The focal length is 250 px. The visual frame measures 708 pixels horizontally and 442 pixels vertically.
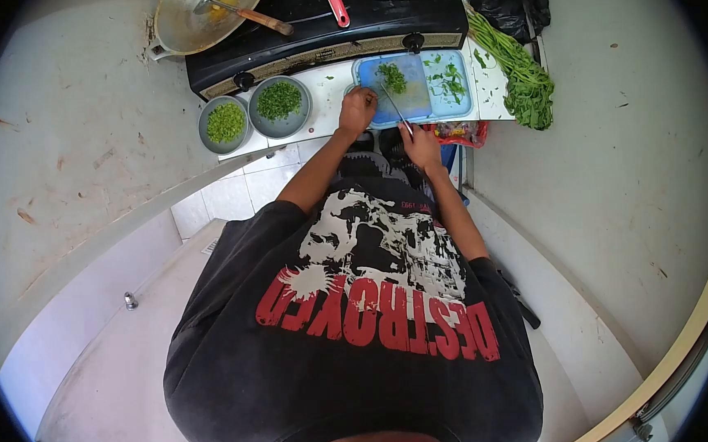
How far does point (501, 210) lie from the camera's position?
1060 millimetres

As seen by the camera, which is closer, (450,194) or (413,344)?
(413,344)

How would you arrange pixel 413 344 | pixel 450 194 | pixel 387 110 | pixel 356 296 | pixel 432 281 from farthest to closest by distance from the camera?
pixel 387 110, pixel 450 194, pixel 432 281, pixel 356 296, pixel 413 344

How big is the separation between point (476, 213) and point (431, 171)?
0.961 m

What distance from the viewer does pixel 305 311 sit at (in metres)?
0.229

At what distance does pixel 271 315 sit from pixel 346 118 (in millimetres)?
448

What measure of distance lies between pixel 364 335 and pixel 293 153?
4.623 feet

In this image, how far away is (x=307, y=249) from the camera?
13.03 inches

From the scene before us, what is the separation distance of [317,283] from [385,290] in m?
0.076

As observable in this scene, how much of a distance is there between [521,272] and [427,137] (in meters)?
0.746

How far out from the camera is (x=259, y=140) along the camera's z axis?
0.656 metres

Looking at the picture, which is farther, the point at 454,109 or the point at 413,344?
the point at 454,109

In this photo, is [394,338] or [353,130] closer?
[394,338]

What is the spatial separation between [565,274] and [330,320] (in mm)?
843

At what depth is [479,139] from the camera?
1088 mm

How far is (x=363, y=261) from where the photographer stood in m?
0.298

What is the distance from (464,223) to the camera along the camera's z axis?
0.449 metres

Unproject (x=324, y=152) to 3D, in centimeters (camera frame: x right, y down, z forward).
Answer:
(-5.8, -13.7, 48.9)

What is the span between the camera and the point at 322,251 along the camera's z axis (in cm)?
32.9

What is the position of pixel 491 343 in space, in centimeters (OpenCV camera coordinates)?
(16.1, 14.2, 23.7)

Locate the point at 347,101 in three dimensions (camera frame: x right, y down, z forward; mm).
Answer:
(-13, -268, 521)

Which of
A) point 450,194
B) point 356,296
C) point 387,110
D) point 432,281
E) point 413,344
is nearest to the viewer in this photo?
point 413,344

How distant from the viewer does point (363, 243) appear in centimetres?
32.8
